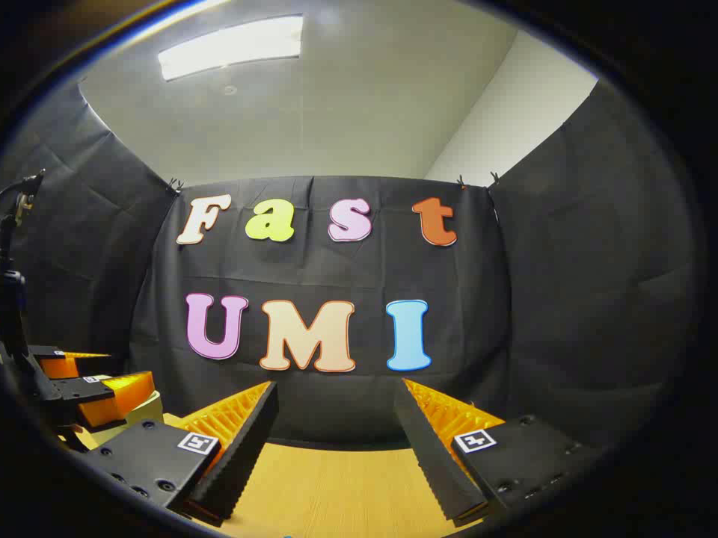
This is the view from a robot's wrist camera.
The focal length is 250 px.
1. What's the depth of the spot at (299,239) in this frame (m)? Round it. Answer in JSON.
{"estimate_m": 1.05}
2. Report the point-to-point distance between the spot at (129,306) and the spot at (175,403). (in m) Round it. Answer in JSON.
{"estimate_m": 0.63}
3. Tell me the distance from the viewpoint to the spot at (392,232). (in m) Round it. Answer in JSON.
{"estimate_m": 1.03}
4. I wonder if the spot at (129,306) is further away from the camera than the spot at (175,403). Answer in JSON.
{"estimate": true}
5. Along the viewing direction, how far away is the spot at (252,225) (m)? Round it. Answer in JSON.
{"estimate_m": 1.08}
